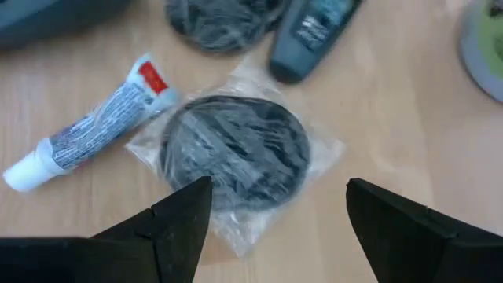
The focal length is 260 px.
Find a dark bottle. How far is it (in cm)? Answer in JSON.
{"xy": [310, 32], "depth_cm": 16.0}
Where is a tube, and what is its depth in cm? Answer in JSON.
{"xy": [87, 130], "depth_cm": 13.7}
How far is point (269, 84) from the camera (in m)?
0.18
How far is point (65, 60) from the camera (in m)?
0.16
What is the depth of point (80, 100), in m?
0.16
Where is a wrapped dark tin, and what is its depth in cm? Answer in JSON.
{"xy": [236, 153], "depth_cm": 15.5}
